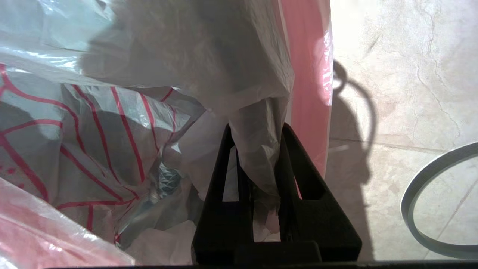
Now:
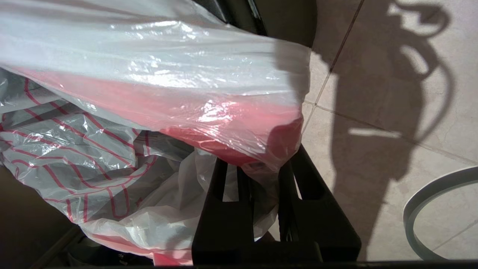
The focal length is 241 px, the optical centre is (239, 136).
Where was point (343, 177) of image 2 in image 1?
[338, 192]
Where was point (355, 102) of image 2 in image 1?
[333, 124]
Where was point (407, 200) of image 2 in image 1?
[400, 199]
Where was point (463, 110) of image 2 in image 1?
[420, 111]
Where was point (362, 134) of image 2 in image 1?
[344, 149]
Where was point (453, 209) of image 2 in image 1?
[440, 196]
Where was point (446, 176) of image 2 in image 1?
[424, 168]
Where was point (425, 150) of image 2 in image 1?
[402, 150]
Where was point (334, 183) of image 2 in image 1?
hidden
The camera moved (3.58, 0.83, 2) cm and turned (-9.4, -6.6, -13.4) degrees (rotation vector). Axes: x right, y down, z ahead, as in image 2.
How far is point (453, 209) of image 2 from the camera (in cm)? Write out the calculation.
Match in image 1: (440, 196)
Lens distortion: small
Corrected for the turn = (440, 196) rotated by (9.4, 6.6, 13.4) degrees = (464, 210)
Disparity in x = 464 - 453 = 11 px
Pixels from centre = 464 - 239 = 225 px
Depth = (focal length · move right - pixels from centre · move ahead) / disparity = (241 · 3.58 - 225 · 2) / 11 = (862.78 - 450) / 11 = 412.78 / 11 = 37.5 cm
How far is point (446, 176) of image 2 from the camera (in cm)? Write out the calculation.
Match in image 1: (424, 168)
Lens distortion: small
Corrected for the turn = (424, 168) rotated by (9.4, 6.6, 13.4) degrees = (458, 178)
Disparity in x = 458 - 446 = 12 px
Pixels from centre = 458 - 239 = 219 px
Depth = (focal length · move right - pixels from centre · move ahead) / disparity = (241 · 3.58 - 219 · 2) / 12 = (862.78 - 438) / 12 = 424.78 / 12 = 35.4 cm
